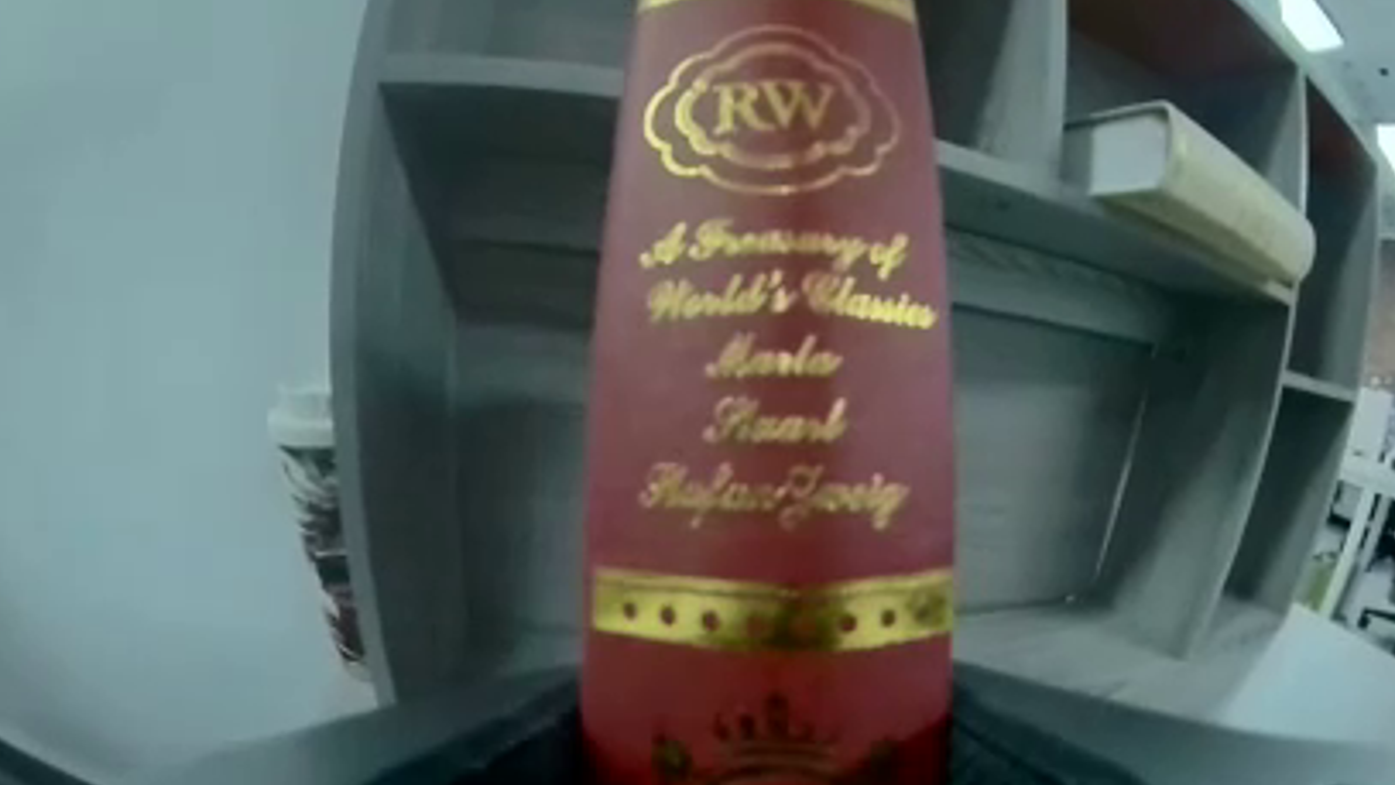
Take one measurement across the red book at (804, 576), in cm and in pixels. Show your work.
Real size ≈ 5.0 cm
Opposite edges: (589, 572), (952, 579)
Size in pixels = √((952 - 589)² + (579 - 572)²) = 363 px
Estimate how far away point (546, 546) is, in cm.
33.9
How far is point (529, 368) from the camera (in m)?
0.311
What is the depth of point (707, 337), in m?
0.066
